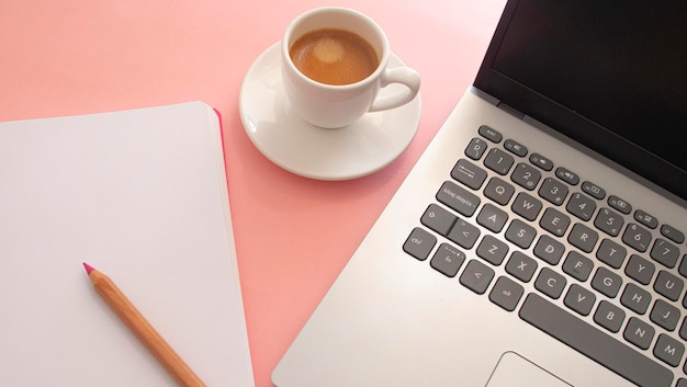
The keyboard key seen at (458, 198) is how far from the camera in inches? Tell me briefly.
Maybe 23.6 in.

The spot at (164, 182) is how far from the camera in inches? Tell me briefly.
Maybe 23.7 in.

The espresso coffee seen at (334, 56) is how far from the camera in inches? Tell me briefly.
Maybe 24.6 in.

The white saucer seen at (319, 141) is how far from the camera in inches? Tell me briefly.
Maybe 24.8 in.

